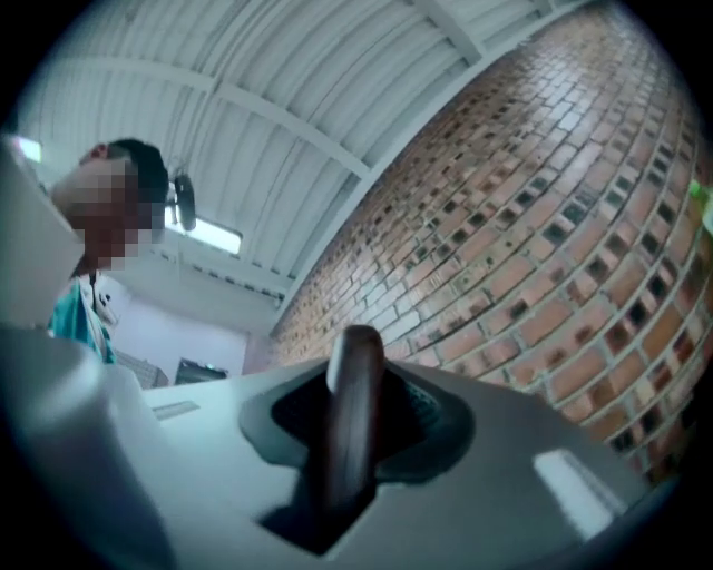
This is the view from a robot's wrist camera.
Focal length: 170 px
What is the depth value of point (294, 175)? Tell me briefly.
Answer:
I'd say 1.29 metres.
What is the depth value of point (233, 168)? Tell me briefly.
Answer:
I'd say 1.11 metres.
What is the depth value of point (242, 196)? Tell me briefly.
Answer:
I'd say 1.30 metres.
What is the depth value of point (403, 246)? Tell me briefly.
Answer:
I'd say 0.62 metres.
What is the depth value of point (494, 364)? Tell me briefly.
Answer:
I'd say 0.27 metres.
What is the depth value of point (266, 267)? Tell me briefly.
Answer:
I'd say 1.95 metres.
